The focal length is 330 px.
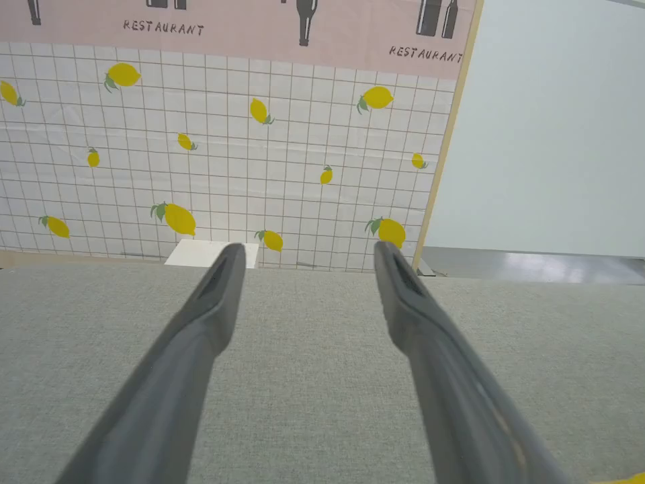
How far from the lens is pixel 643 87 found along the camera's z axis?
101.0 centimetres

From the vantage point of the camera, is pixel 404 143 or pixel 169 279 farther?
pixel 404 143

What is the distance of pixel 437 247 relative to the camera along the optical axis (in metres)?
1.207

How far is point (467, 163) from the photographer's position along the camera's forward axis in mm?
1068

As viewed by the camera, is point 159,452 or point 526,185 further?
point 526,185

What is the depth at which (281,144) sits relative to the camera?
816 millimetres

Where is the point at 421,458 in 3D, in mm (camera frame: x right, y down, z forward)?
(63, 138, 215)

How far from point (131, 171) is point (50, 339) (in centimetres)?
65.8

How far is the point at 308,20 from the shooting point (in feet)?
2.302

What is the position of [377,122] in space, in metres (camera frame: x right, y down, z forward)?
(0.137, -0.299, 0.819)

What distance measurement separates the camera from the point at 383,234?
0.954m

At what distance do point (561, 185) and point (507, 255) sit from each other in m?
0.296

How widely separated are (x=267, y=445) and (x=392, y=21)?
0.833m

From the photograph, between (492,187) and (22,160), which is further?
(492,187)

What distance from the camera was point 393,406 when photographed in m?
0.247

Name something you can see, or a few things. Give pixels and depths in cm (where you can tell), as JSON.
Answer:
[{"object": "lemon-patterned wall panel", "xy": [245, 182], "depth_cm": 85.2}, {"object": "pink band", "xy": [71, 26]}]

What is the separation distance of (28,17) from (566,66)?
1400 millimetres

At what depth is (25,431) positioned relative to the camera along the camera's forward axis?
7.60 inches
